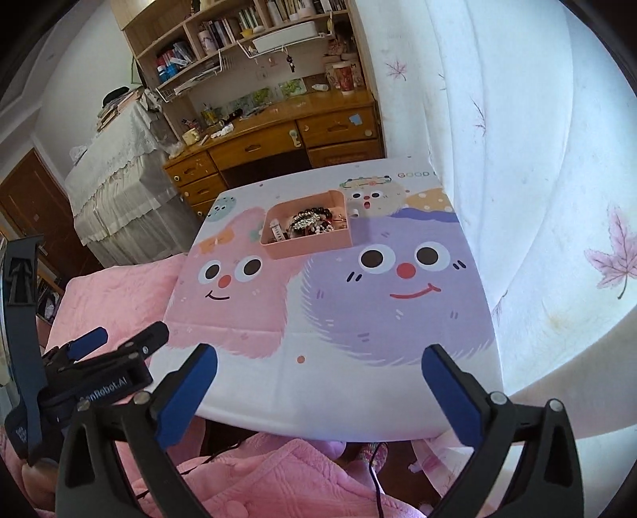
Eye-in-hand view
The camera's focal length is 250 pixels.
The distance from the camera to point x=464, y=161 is 31 centimetres.
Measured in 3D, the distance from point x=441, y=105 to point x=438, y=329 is 42 centimetres.
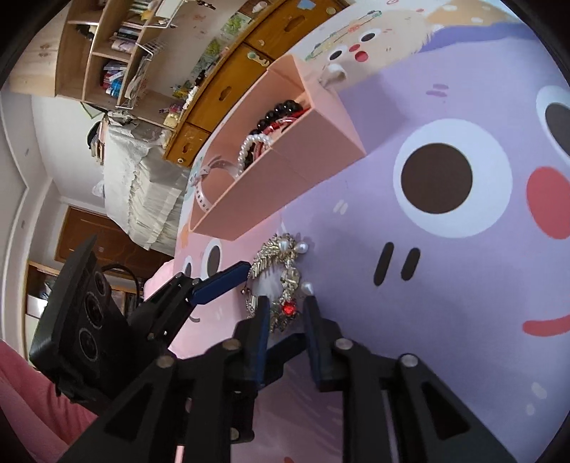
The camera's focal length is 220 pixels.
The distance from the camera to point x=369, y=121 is 12 centimetres.
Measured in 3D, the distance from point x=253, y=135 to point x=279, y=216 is 8 centimetres.
